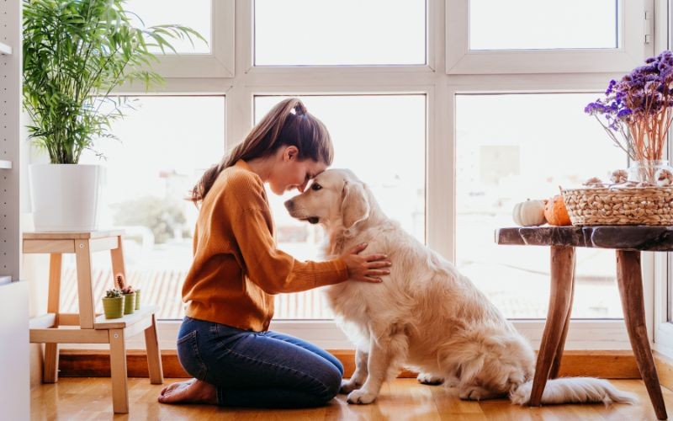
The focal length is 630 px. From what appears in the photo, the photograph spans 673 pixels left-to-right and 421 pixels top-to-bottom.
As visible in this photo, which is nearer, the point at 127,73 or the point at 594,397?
the point at 594,397

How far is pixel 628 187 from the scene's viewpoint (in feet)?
6.31

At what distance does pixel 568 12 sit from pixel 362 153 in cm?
114

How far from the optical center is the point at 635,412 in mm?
2250

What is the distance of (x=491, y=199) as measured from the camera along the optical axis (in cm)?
298

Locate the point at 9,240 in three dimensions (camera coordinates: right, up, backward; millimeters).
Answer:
(-999, -91, -1938)

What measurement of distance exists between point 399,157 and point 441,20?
25.6 inches

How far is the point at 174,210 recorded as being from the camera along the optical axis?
119 inches

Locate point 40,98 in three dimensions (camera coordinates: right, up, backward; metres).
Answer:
(-1.11, 0.42, -2.37)

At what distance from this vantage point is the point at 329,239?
2459 mm

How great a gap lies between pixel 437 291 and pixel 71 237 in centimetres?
135

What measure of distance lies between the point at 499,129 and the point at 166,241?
1662 mm

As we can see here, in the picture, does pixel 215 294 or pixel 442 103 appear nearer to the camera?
pixel 215 294

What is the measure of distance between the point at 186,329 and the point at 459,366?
1.02 m

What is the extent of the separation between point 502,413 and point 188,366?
113 centimetres

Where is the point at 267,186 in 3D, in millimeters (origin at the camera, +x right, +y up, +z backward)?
(-329, 114, -3010)

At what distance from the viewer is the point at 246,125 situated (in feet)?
9.57

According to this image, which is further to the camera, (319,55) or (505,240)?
(319,55)

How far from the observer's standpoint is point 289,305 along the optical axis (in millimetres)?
3002

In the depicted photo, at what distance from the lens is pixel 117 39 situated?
7.98 feet

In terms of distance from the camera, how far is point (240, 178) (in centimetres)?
224
